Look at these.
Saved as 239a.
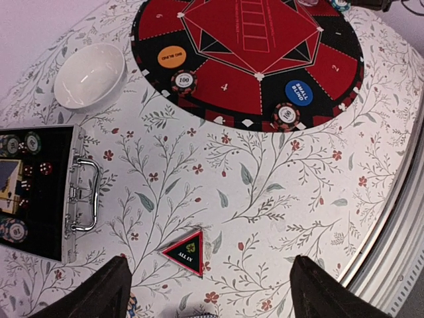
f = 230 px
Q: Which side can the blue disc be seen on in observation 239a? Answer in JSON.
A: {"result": "right"}
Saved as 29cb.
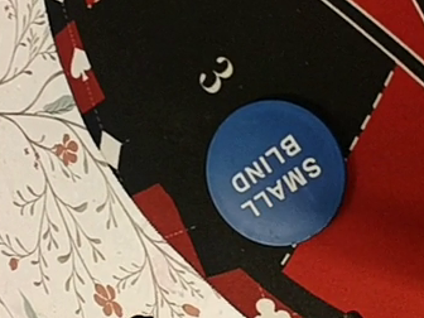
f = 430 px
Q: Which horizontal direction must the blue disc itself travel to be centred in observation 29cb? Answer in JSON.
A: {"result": "left"}
